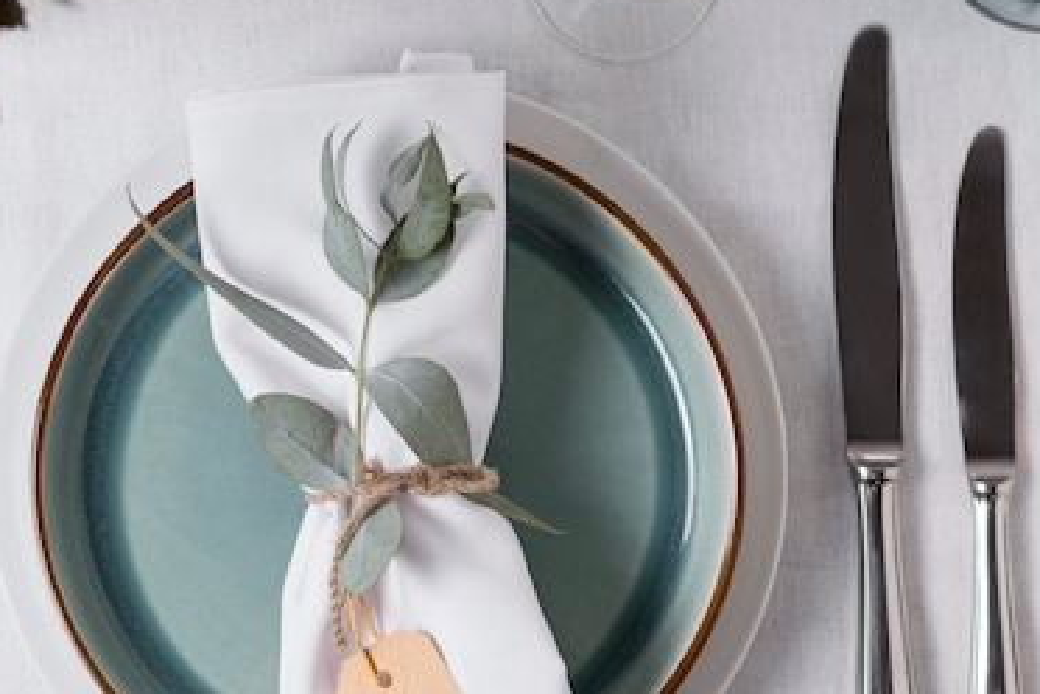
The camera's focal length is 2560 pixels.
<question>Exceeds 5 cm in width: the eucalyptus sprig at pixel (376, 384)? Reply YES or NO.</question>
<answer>YES</answer>
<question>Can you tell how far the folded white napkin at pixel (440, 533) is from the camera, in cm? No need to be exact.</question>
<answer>about 73 cm</answer>
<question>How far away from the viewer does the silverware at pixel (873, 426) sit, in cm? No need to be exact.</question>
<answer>about 77 cm</answer>
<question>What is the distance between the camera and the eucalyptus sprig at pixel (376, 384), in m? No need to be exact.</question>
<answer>about 0.72 m</answer>
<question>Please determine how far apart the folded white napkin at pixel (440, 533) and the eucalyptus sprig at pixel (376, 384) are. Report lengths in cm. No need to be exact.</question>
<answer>about 5 cm</answer>
